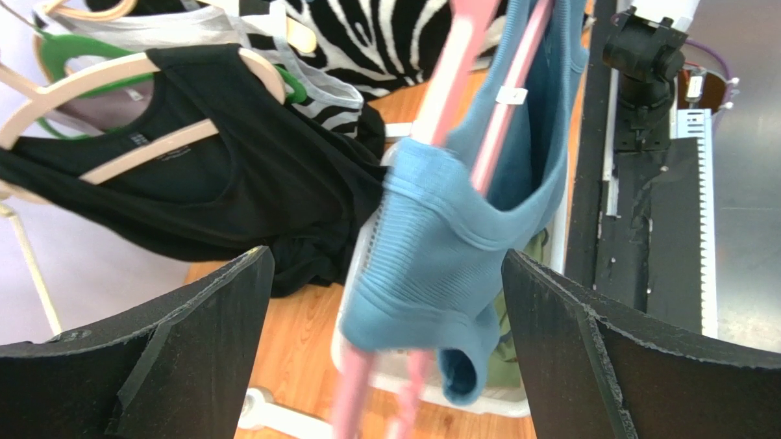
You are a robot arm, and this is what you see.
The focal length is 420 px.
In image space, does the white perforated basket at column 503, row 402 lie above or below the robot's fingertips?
In the image, the white perforated basket at column 503, row 402 is below the robot's fingertips.
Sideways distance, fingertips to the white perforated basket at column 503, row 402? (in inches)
Estimate: 4.6 in to the right.
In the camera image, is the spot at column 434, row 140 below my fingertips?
No.
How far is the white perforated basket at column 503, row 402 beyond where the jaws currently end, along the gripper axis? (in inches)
Still 1.8 in.
